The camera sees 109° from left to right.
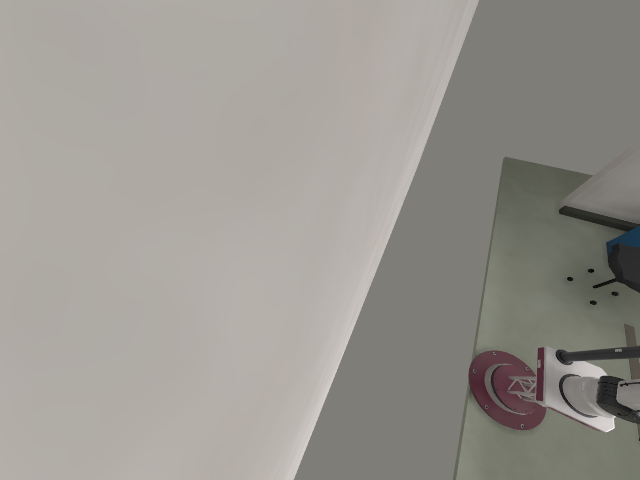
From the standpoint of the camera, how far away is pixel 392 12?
0.130m

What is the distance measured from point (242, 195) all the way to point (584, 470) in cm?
304.0

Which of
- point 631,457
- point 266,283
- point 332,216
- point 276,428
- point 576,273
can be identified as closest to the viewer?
point 266,283

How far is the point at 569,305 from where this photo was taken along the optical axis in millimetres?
2227

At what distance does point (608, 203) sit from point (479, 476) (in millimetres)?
3018

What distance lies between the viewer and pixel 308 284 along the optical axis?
0.170 meters

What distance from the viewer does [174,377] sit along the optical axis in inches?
2.72

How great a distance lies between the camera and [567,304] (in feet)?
7.324

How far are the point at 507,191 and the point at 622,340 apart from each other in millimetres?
1815

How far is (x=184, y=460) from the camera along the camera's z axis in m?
0.093

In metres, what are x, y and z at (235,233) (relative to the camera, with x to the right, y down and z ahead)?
(-0.027, -0.002, 0.072)

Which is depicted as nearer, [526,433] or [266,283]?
[266,283]

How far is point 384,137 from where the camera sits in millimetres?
239

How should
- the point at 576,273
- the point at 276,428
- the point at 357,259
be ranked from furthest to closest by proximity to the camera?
the point at 576,273 > the point at 357,259 > the point at 276,428

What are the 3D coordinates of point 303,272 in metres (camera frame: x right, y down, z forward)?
(-0.011, 0.021, 0.149)

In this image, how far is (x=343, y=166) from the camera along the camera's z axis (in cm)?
14.7

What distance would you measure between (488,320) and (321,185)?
109.47 inches

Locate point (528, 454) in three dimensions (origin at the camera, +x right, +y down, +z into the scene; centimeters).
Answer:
(158.2, 162.8, 172.7)

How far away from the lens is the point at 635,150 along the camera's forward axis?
206.1 cm

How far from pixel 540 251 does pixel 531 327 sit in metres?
0.909

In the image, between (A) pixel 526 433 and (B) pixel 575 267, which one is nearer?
(A) pixel 526 433

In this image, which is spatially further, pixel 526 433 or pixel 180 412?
pixel 526 433

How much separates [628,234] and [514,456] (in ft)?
7.993
